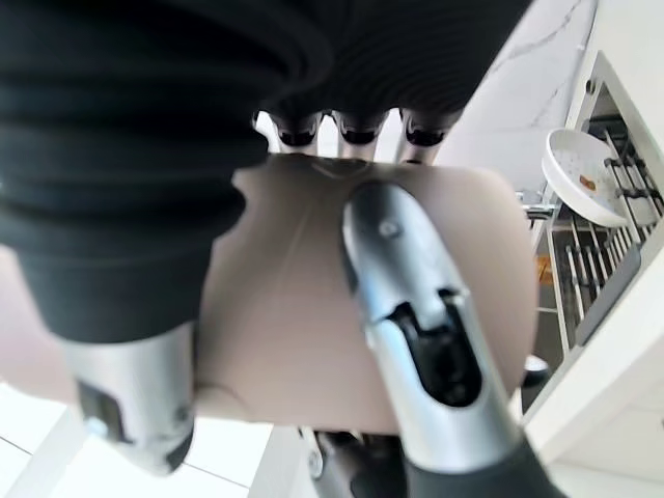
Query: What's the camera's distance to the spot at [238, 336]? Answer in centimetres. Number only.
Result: 8
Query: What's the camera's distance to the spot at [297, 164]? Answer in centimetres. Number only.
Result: 9
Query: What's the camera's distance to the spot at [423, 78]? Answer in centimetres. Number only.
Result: 7
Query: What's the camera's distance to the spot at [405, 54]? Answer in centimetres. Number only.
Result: 6
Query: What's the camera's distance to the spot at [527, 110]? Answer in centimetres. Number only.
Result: 56
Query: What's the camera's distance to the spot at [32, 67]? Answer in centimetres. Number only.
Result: 4
